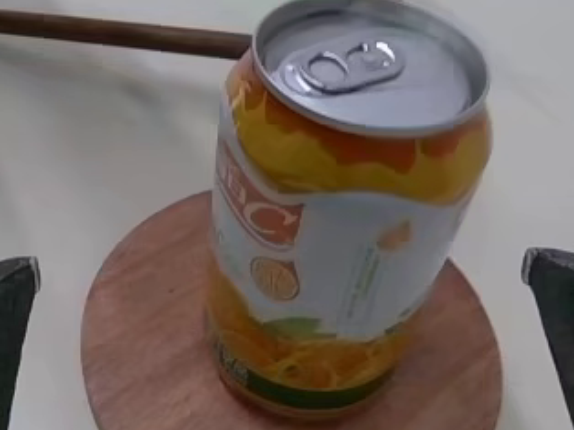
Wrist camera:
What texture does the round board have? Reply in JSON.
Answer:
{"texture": "wood grain"}
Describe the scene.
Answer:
An unopened drink can with an orange, yellow and white design stands on a round wooden board. The board rests on a pale surface, with a thin brown stick lying behind it. Dark gripper fingers show at the left and right edges.
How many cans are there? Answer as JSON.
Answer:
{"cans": 1}
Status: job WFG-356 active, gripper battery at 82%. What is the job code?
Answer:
The job code is WFG-356.
Range to point <233, 246>? Use a full sentence.
Answer:
The z-distance from the camera to point <233, 246> is 18.4 cm.
